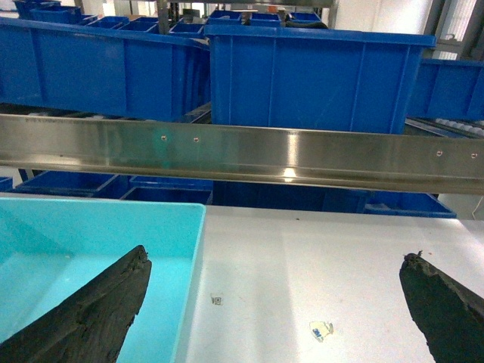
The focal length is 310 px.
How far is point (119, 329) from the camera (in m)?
0.082
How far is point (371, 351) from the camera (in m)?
0.353
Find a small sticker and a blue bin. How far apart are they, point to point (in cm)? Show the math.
Small sticker: pixel (321, 329), depth ≈ 37.6 cm
Blue bin: pixel (328, 79), depth ≈ 48.1 cm
Gap across the image ≈ 34.9 cm
Depth gap = 48.1 − 37.6 = 10.5 cm
Distance = √(gap across the image² + depth gap²) = √(34.9² + 10.5²) = 36.4 cm
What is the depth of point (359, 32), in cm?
44.7
